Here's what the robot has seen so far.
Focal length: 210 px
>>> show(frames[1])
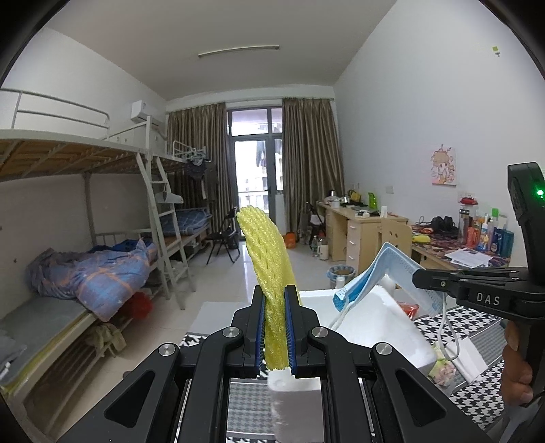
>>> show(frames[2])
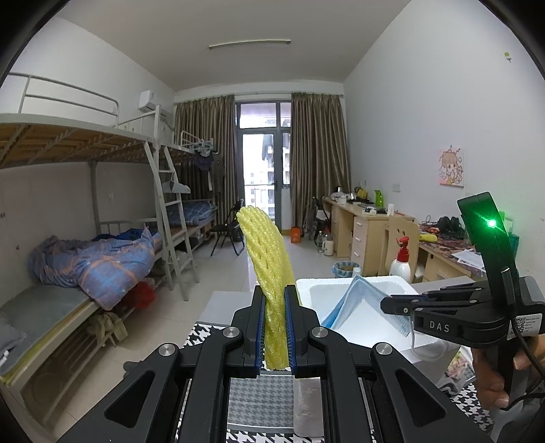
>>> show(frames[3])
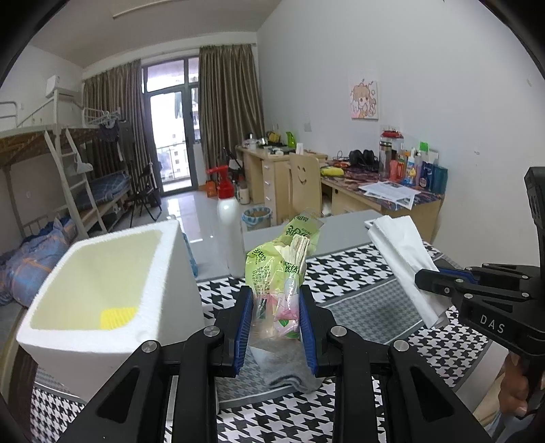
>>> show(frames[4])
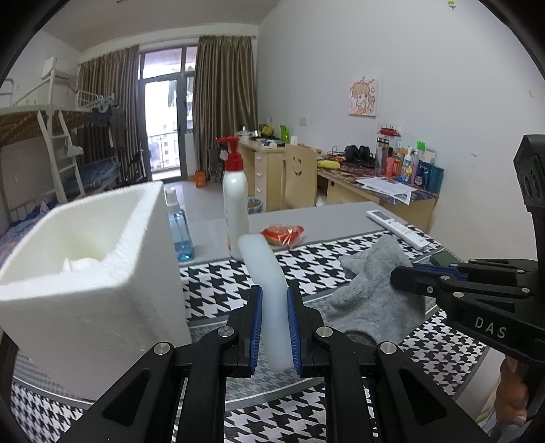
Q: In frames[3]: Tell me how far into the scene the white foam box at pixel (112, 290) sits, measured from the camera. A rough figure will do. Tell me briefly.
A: Somewhere near 0.2 m.
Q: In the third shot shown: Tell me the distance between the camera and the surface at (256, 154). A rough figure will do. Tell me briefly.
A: Its depth is about 2.2 m.
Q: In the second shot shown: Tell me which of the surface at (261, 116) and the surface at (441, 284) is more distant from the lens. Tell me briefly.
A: The surface at (261, 116) is farther.
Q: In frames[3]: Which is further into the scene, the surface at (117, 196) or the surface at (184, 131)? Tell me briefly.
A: My answer is the surface at (184, 131).
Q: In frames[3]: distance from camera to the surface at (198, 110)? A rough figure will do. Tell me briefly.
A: I'd say 3.0 m.
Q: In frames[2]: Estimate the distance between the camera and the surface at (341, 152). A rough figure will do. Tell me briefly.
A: It's 3.6 m away.
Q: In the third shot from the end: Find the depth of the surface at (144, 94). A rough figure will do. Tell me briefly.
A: Estimated at 2.2 m.
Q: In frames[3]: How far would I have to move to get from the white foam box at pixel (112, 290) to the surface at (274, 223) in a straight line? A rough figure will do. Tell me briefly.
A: About 1.9 m.
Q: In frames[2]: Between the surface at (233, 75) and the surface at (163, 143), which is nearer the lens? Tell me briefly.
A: The surface at (163, 143) is nearer.
